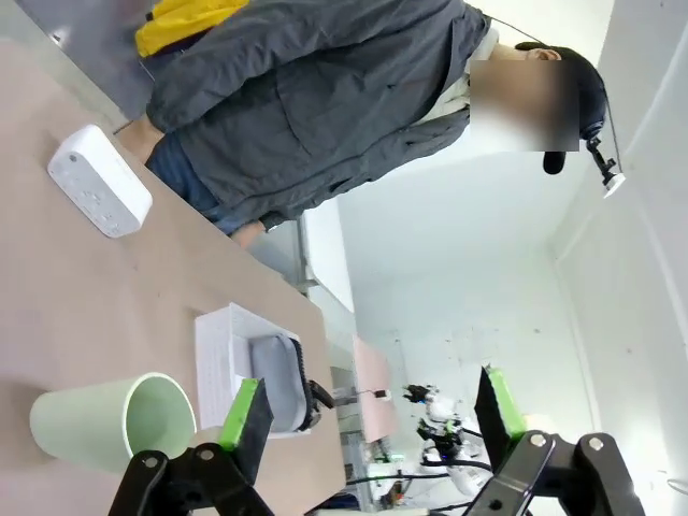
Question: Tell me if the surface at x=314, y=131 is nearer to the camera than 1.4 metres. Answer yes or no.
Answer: yes

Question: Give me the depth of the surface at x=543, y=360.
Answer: Roughly 3.0 metres.

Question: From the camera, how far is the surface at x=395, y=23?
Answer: The surface at x=395, y=23 sits about 0.5 metres away.

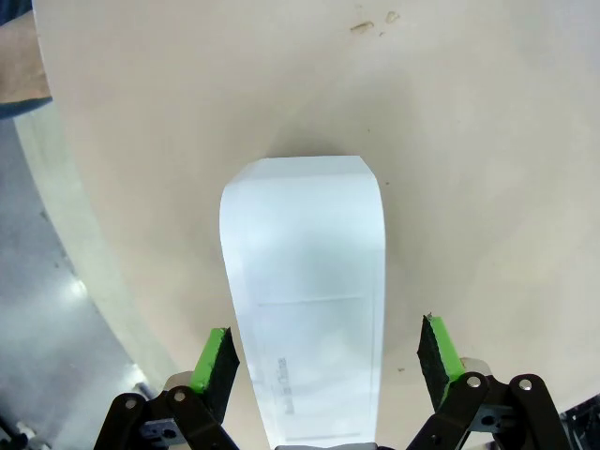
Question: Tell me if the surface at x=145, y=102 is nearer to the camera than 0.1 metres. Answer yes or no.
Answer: no

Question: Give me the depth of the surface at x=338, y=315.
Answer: Roughly 0.1 metres.

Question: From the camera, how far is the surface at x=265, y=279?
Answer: The surface at x=265, y=279 sits about 0.1 metres away.

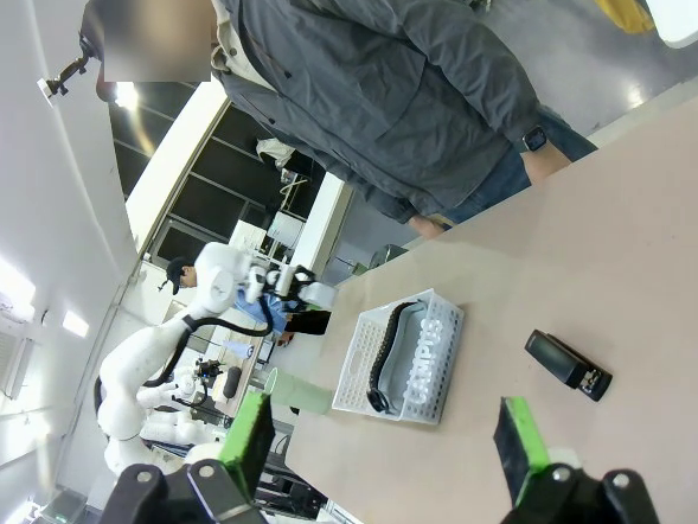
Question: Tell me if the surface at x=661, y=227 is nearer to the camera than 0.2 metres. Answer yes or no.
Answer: no

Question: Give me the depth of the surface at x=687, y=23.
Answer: Roughly 0.4 metres.

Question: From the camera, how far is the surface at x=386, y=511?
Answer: The surface at x=386, y=511 sits about 0.6 metres away.

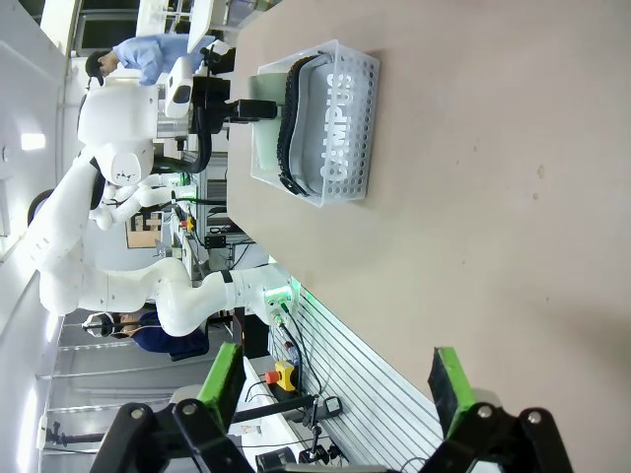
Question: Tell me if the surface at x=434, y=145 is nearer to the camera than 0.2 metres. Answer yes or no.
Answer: no

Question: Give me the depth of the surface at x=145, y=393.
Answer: Roughly 3.1 metres.

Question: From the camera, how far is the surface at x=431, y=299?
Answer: The surface at x=431, y=299 sits about 0.4 metres away.

